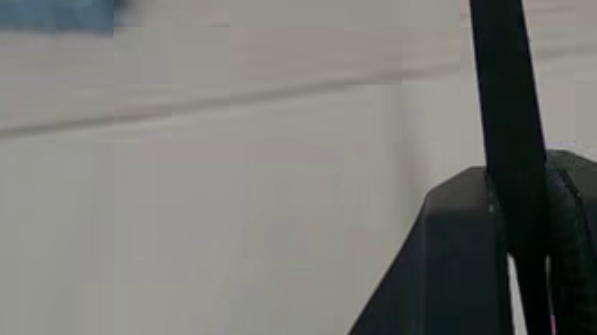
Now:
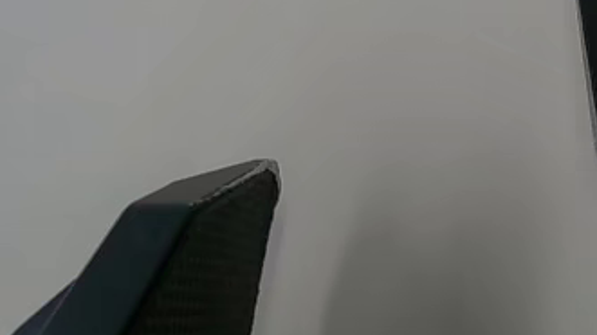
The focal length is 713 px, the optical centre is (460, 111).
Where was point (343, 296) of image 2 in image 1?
out of view
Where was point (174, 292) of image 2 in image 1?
on the gripper
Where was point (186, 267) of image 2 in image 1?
on the gripper
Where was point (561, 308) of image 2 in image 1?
out of view
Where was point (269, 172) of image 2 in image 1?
on the gripper
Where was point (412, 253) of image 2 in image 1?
out of view
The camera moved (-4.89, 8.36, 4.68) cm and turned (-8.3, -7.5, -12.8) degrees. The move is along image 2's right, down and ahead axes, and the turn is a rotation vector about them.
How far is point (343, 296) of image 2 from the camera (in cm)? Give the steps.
Same point in image 1: out of view, so can't triangulate
Depth ≈ 11.5 cm
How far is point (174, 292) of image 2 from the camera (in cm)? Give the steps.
Same point in image 1: it moves with the camera, so can't triangulate
Depth ≈ 6.6 cm
